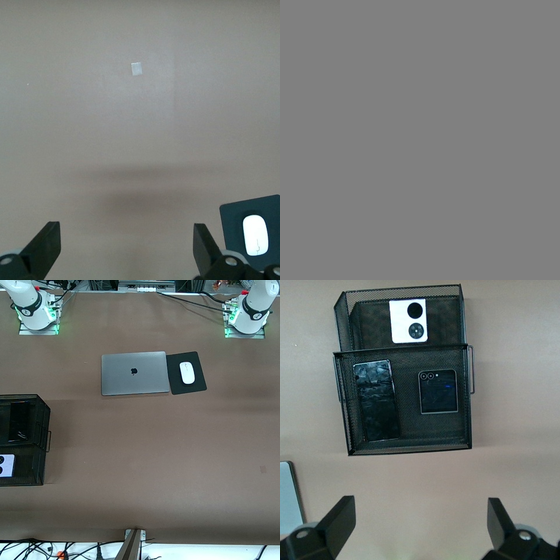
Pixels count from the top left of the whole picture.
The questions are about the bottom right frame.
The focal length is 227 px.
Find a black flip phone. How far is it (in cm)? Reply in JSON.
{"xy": [437, 391], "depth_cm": 42.9}
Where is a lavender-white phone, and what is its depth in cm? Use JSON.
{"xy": [409, 321], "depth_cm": 47.0}
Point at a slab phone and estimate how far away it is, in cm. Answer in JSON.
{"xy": [376, 400], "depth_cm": 44.2}
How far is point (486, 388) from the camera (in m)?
0.569
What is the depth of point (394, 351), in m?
0.423
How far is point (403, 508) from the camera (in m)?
0.632
